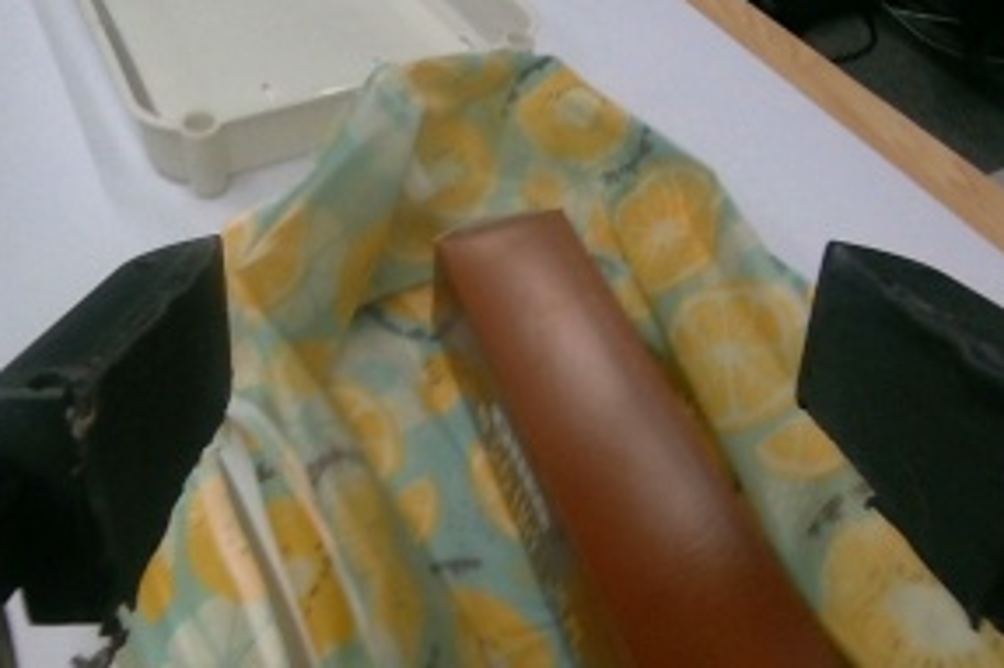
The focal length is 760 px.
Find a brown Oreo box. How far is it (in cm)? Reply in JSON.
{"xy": [659, 571], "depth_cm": 19.3}
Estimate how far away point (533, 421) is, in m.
0.218
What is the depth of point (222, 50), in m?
0.408
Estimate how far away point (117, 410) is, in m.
0.067
